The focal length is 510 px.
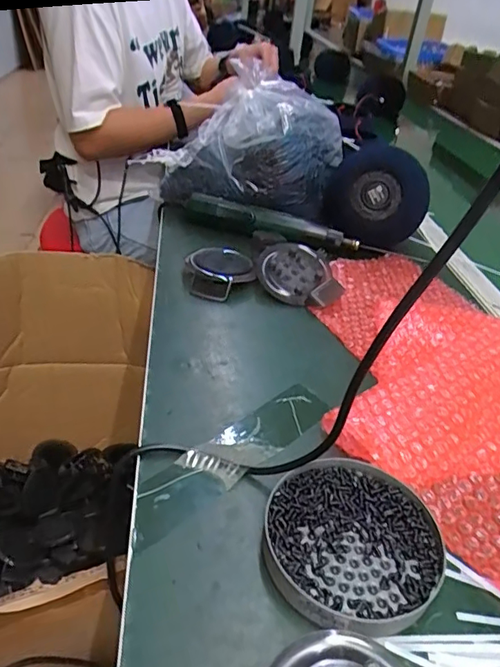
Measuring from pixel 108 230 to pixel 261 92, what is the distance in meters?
0.592

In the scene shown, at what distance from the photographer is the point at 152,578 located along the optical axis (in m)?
0.310

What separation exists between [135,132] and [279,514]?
967mm

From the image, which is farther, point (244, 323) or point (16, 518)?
point (16, 518)

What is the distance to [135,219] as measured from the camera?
3.783ft

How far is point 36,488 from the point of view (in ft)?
3.218

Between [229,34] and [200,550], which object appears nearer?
[200,550]

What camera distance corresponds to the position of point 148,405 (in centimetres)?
43.1

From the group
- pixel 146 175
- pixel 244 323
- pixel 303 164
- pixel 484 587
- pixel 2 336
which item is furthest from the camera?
pixel 146 175

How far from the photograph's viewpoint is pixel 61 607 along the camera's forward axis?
0.415 m

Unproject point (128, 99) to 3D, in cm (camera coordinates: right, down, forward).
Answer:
(-24.5, -47.0, 102.6)

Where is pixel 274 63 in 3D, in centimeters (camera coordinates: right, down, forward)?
(5.2, -56.8, 107.4)

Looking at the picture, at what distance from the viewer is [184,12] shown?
106.6 centimetres

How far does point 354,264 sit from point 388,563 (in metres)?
0.418

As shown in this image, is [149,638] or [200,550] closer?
[149,638]

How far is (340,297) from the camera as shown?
1.898 feet

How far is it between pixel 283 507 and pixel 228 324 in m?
0.241

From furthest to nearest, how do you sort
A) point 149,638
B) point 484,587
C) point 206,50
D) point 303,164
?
point 206,50, point 303,164, point 484,587, point 149,638

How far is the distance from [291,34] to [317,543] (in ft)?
5.803

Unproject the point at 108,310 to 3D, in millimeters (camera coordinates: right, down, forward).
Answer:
(-254, -41, 913)

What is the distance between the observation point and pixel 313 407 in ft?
1.482

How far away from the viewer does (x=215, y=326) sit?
0.531 meters

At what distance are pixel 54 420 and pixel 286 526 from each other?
796 millimetres
